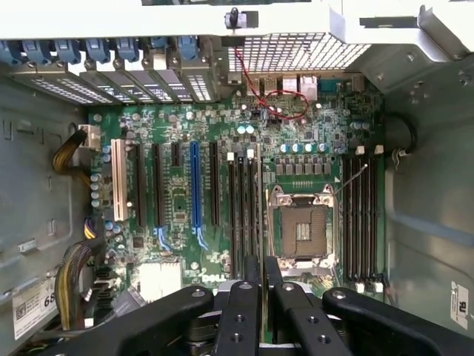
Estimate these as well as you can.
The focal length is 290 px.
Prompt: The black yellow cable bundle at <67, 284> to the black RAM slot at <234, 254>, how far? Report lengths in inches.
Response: 6.3

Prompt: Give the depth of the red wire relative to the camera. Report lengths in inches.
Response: 11.1

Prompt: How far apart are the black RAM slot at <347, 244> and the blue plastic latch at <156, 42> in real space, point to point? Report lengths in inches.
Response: 10.7

